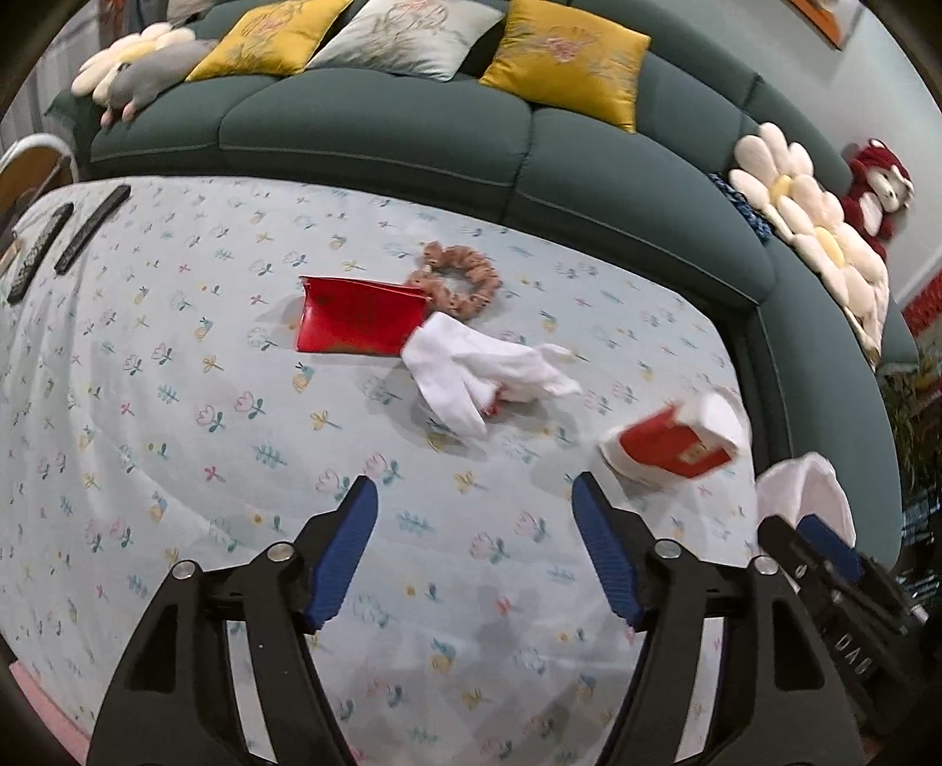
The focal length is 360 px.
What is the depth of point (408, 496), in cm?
20.2
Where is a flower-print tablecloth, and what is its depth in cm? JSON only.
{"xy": [176, 412], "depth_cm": 18.3}
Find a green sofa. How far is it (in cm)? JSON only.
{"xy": [411, 123], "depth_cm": 56.5}
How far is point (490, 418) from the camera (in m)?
0.238
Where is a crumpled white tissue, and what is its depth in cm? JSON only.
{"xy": [483, 370], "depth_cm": 22.0}
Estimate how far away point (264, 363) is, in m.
0.218
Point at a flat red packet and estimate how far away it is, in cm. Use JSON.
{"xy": [359, 314], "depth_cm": 23.8}
